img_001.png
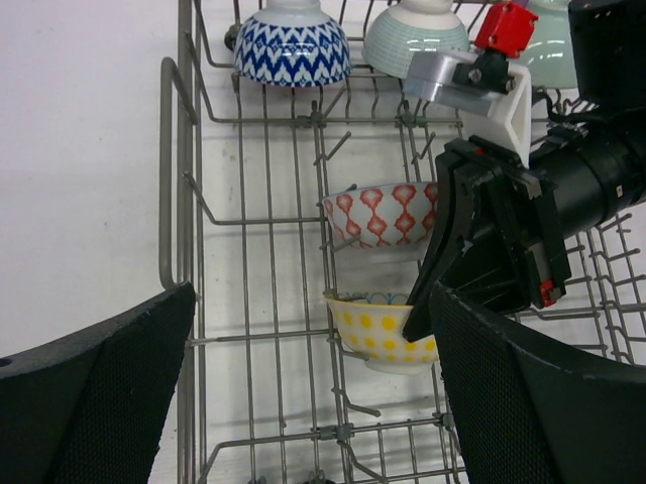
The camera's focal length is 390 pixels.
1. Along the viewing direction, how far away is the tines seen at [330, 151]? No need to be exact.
44 centimetres
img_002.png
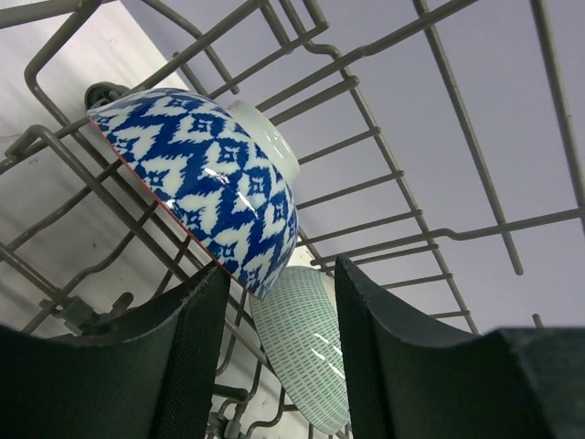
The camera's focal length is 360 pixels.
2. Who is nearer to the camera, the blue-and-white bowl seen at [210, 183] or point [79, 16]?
the blue-and-white bowl seen at [210, 183]
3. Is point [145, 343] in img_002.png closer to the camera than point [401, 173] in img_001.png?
yep
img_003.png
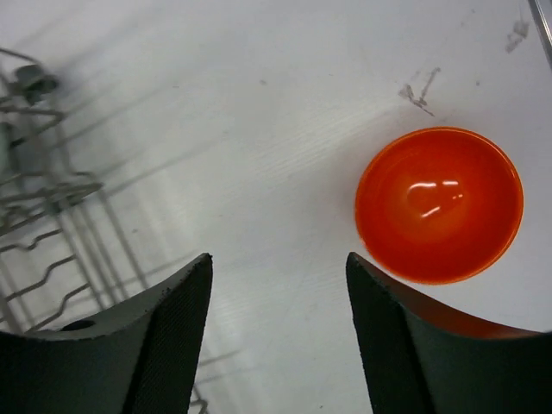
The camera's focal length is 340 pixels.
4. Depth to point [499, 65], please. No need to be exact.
26 centimetres
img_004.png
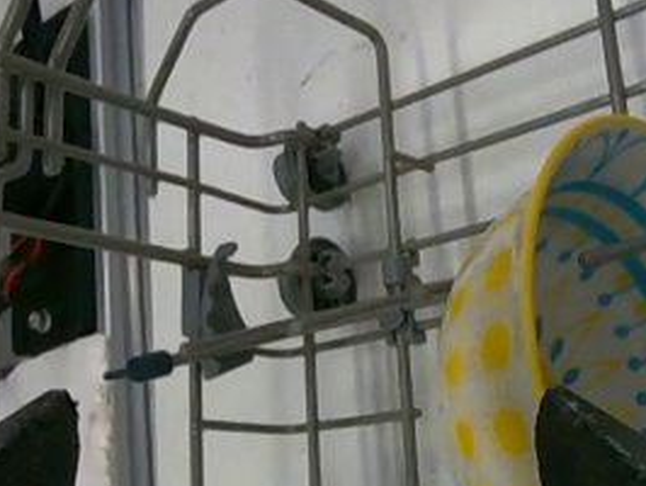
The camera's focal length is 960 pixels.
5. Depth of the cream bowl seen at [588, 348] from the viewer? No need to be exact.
25 centimetres
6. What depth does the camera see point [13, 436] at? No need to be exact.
12 centimetres
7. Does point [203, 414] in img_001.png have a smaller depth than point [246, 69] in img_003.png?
nope
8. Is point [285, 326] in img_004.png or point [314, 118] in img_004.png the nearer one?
point [285, 326] in img_004.png
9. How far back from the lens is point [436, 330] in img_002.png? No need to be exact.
8 centimetres
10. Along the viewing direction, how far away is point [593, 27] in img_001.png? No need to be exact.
20 centimetres
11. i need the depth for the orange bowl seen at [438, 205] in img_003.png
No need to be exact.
27 centimetres
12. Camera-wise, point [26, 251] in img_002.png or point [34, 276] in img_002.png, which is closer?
point [34, 276] in img_002.png
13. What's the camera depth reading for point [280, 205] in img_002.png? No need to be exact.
14 centimetres
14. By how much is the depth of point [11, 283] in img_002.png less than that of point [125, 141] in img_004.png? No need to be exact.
35 centimetres
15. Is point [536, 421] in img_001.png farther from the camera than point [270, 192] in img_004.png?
nope
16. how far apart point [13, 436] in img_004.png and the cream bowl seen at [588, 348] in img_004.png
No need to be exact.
17 centimetres
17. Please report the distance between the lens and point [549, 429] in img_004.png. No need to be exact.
14 centimetres
